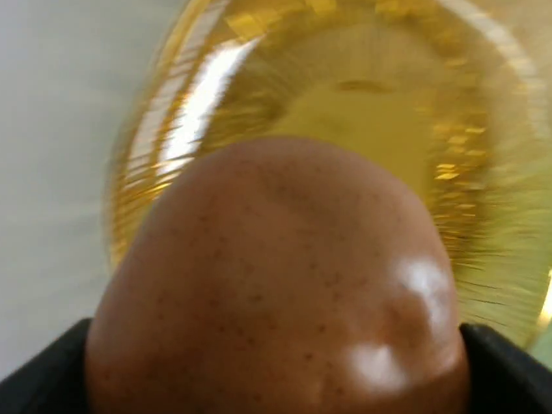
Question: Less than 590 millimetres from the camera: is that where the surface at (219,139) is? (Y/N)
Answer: Y.

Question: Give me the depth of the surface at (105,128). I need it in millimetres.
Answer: 258 millimetres.

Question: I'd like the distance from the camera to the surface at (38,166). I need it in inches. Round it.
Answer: 10 inches.

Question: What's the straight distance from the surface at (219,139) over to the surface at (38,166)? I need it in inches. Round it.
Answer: 3 inches.

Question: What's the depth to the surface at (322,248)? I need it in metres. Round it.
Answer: 0.08 metres.

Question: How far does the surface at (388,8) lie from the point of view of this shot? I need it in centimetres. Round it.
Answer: 28 centimetres.

